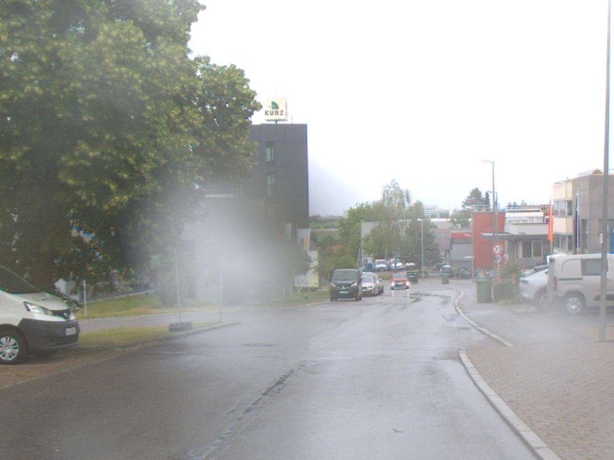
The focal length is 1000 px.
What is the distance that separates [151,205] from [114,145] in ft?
7.39

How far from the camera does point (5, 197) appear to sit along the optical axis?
1881 cm

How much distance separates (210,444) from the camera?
29.9ft

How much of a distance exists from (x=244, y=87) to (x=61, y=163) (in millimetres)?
4292

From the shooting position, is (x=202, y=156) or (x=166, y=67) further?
(x=202, y=156)

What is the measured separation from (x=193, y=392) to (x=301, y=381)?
201 centimetres

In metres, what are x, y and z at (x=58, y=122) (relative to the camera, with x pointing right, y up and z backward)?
(-4.53, 1.86, -18.67)

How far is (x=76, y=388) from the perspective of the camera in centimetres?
1353

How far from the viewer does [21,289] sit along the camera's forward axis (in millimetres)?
18549

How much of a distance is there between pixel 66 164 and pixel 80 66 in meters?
1.65

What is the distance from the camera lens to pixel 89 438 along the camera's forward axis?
30.6 feet

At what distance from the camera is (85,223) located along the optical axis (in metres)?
22.6

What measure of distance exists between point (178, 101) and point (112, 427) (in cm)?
1143

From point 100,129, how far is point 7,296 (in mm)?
3287

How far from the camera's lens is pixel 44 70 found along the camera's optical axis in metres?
17.6

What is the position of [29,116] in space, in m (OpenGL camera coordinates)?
(-4.77, 1.86, -17.67)

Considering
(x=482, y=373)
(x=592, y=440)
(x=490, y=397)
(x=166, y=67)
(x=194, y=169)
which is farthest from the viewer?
(x=194, y=169)

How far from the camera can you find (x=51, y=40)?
58.3 feet

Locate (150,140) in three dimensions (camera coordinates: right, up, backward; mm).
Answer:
(-2765, 1513, -18033)

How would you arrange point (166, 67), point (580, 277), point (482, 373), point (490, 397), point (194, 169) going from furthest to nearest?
point (580, 277) > point (194, 169) > point (166, 67) > point (482, 373) > point (490, 397)

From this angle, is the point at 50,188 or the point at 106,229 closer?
the point at 50,188

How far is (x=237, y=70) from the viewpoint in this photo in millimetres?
21903

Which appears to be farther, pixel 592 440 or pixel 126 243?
pixel 126 243
